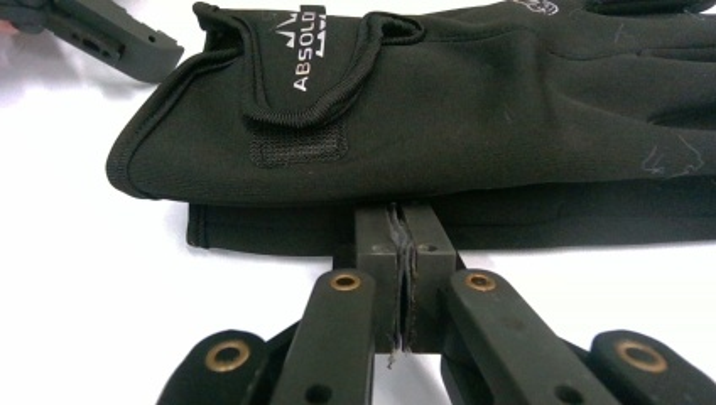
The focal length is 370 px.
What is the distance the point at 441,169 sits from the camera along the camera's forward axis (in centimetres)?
8.9

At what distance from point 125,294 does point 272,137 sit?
6.8 cm

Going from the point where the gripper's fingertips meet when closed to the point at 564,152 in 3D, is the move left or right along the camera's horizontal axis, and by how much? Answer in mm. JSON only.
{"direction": "right", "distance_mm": 41}

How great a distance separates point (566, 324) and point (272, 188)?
0.09m

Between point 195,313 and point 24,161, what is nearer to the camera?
point 195,313

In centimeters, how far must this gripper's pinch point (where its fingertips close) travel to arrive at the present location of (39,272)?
10.9

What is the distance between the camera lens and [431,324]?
0.07 metres

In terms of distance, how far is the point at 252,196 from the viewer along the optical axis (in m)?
0.09

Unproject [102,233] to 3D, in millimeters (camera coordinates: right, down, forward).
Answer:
(-84, 10, 120)

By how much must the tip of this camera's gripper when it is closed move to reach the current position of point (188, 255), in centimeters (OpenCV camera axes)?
(-6.1, 0.8, 0.1)

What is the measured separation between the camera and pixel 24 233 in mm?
121

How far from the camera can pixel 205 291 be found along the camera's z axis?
0.359 ft

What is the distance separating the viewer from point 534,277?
0.10m

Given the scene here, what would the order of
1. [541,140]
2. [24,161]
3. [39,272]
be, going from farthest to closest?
[24,161]
[39,272]
[541,140]

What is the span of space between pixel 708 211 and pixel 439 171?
7.8cm

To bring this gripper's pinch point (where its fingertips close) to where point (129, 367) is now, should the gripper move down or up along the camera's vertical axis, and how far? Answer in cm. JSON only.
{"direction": "down", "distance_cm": 3.6}

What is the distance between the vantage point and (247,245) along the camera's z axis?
0.10 m

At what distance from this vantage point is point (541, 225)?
9.9 centimetres

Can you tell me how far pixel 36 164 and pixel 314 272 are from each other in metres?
0.12

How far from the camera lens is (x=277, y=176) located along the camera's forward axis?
0.290 feet

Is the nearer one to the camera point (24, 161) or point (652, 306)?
point (652, 306)

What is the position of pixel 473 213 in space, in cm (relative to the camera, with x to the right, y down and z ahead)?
(3.2, 0.3, 9.9)

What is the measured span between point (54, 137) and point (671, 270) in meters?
0.22

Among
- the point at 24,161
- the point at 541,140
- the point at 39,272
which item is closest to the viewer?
the point at 541,140

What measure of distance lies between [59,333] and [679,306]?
0.18 meters

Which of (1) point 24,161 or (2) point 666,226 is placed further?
(1) point 24,161

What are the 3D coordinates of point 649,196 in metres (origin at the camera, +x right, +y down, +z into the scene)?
(0.080, -0.002, 0.100)
